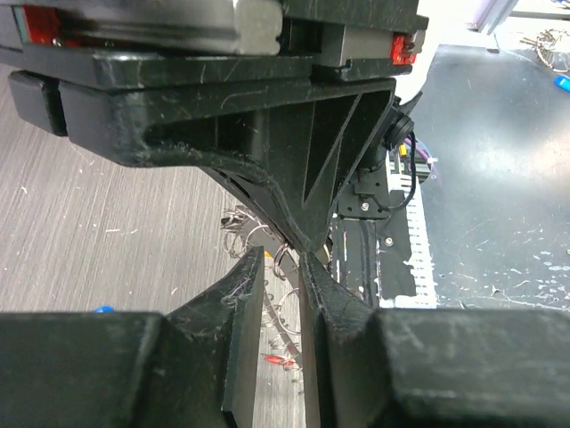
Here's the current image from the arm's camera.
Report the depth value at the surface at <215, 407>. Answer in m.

around 0.071 metres

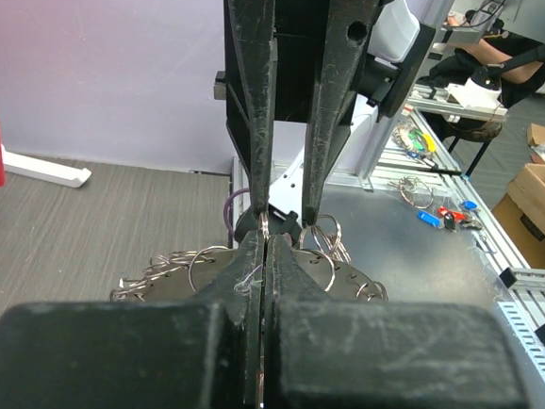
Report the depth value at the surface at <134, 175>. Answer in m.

around 0.703 metres

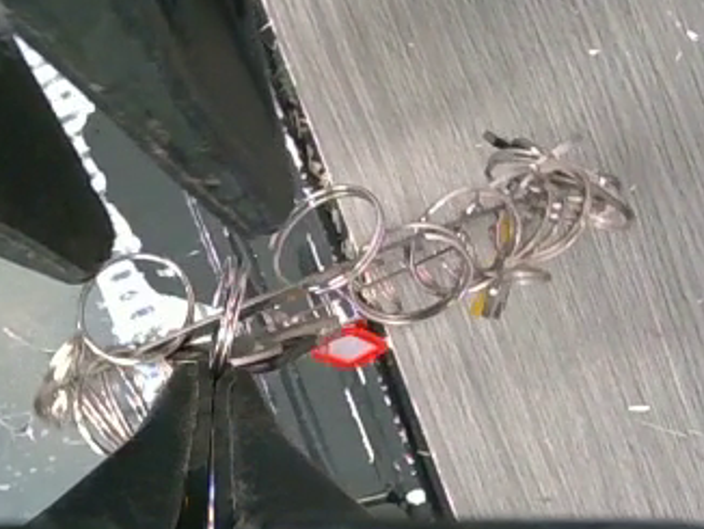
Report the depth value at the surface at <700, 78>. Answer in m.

around 0.377 metres

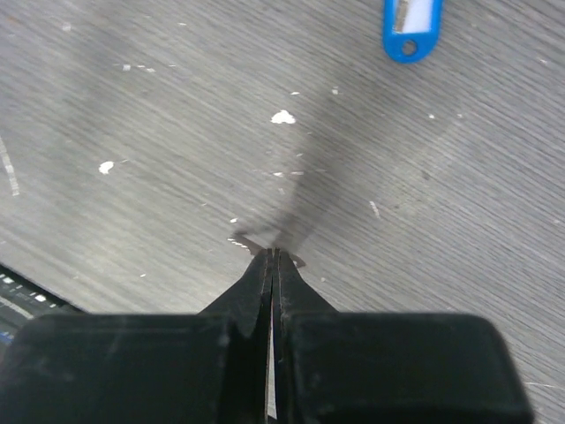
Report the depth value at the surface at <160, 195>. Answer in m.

around 0.197 metres

